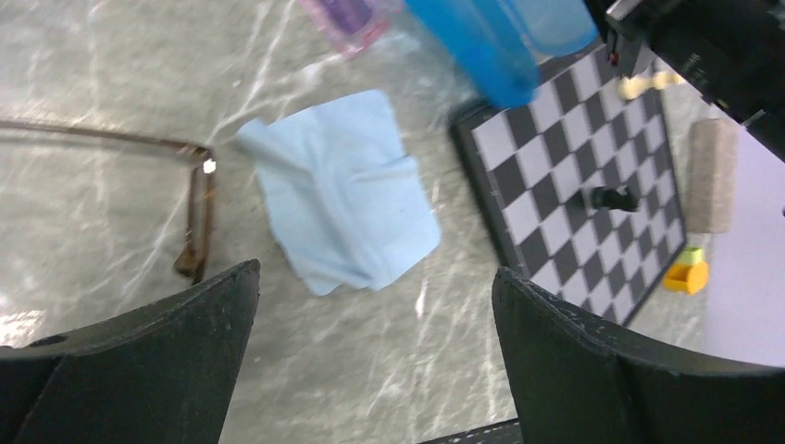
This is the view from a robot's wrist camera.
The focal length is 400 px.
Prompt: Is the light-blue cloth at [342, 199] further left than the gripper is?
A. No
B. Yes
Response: B

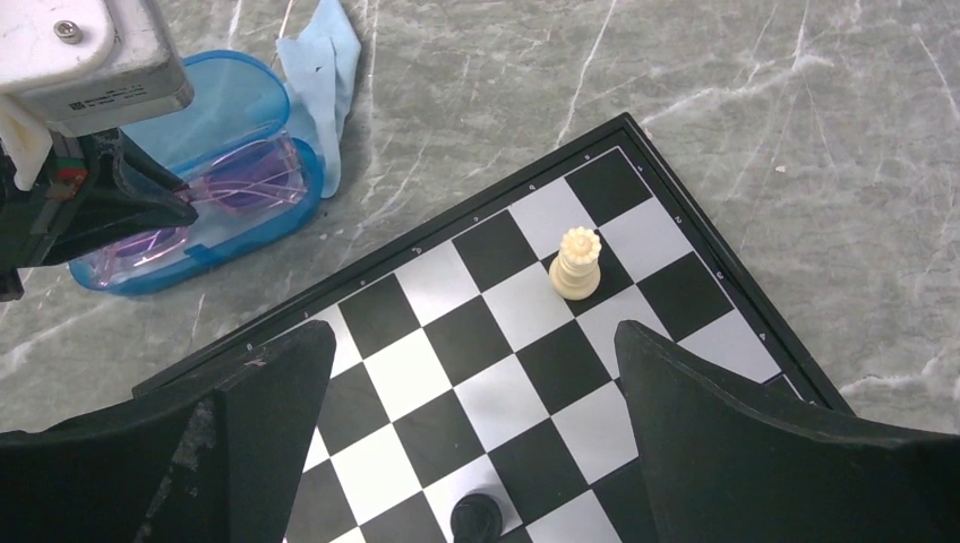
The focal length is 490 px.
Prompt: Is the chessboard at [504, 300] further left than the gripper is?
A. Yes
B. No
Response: B

